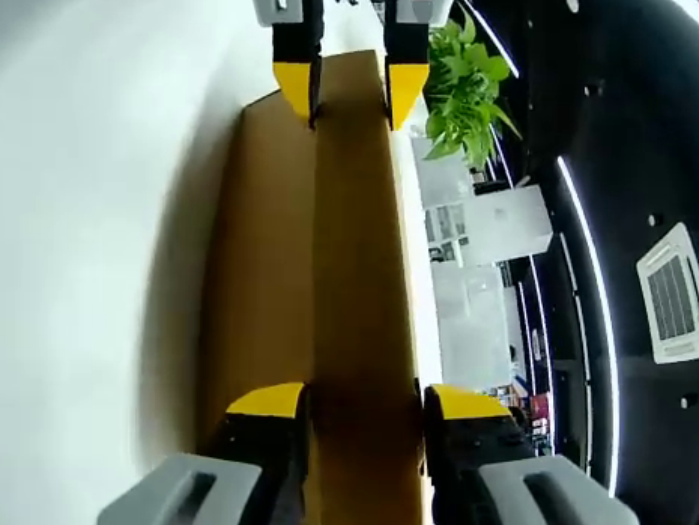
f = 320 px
Looking through the camera, pixel (531, 86) is about 11.4 ft away.
The camera's distance to pixel (454, 226) comes out to 11.7 ft.
Of pixel (167, 77) and pixel (624, 236), the one sitting further away is pixel (624, 236).
In camera coordinates, pixel (229, 233) has a depth of 0.6 ft.
Pixel (351, 336) appears at a camera distance of 0.4 ft.
The distance between the lens and pixel (582, 387) is 12.4 ft.
Pixel (167, 77) and pixel (454, 226) are 12.1 ft apart.
